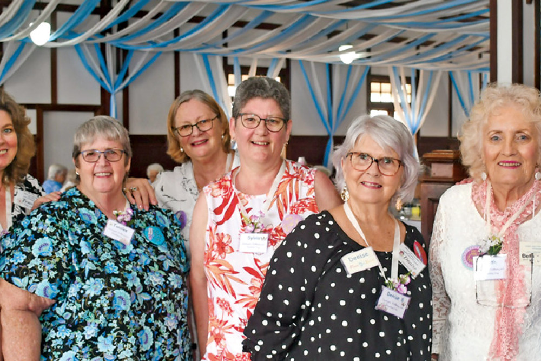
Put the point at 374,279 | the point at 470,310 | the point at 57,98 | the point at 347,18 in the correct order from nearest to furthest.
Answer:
the point at 374,279 → the point at 470,310 → the point at 347,18 → the point at 57,98

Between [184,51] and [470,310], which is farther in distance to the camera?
[184,51]

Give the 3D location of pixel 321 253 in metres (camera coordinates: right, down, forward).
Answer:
(0.16, 0.23, 1.82)

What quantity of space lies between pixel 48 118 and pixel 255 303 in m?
9.97

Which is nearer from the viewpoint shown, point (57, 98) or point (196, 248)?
point (196, 248)

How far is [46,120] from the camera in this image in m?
11.1

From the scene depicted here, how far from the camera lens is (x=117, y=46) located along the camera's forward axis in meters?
10.5

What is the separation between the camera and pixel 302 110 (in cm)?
1341

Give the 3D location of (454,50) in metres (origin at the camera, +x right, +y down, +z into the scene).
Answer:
(3.99, -2.82, 12.49)

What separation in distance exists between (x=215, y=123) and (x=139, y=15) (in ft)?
31.2

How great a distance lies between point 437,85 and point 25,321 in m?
14.2

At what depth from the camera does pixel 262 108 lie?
229 cm

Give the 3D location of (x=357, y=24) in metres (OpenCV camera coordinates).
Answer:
(1.60, -2.85, 10.54)

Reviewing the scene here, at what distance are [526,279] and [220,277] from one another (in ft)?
3.71

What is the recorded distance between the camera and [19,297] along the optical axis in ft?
6.95

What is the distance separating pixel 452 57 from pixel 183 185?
11.6m

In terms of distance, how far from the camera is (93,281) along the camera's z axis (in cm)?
221

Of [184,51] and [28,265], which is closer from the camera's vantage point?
[28,265]

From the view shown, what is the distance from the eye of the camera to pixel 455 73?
15.2 m

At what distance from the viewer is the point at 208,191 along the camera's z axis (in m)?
2.39

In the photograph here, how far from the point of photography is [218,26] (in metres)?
9.74

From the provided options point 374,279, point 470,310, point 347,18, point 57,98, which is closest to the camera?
point 374,279

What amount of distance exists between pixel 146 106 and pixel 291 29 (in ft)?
11.7
